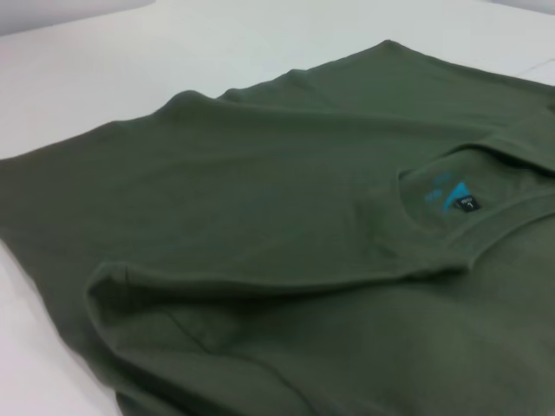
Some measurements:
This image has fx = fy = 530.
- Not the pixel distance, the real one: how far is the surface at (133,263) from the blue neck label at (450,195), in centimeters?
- 22.8 cm.
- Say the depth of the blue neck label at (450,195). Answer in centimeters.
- 38.7 cm.
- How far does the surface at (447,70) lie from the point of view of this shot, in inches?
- 23.4 in.
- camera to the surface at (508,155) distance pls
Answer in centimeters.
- 41.8 cm.
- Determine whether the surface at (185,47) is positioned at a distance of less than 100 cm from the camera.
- Yes.
